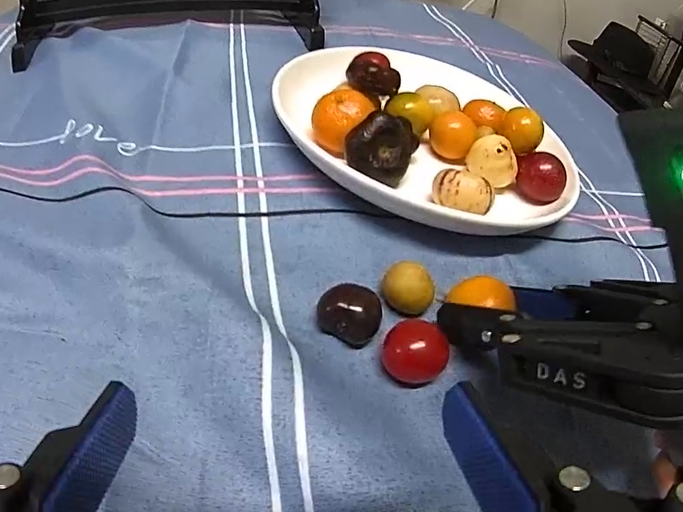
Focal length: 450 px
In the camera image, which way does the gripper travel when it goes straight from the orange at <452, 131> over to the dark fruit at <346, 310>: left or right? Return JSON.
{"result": "left"}
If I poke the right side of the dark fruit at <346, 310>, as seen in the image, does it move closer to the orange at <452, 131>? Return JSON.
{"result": "no"}
